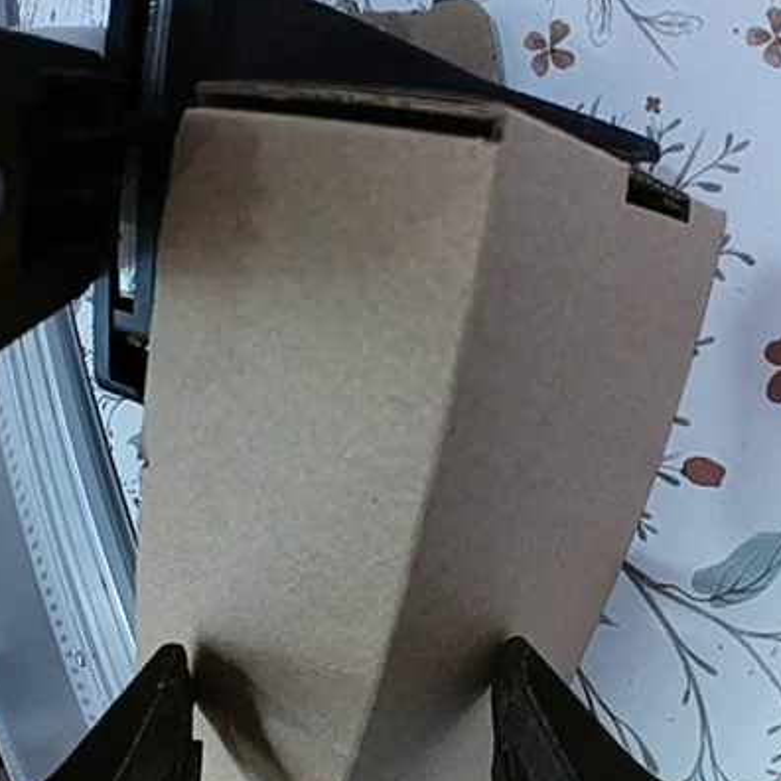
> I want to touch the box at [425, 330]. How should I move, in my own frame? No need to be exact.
right: 1 centimetre, up: 6 centimetres and forward: 0 centimetres
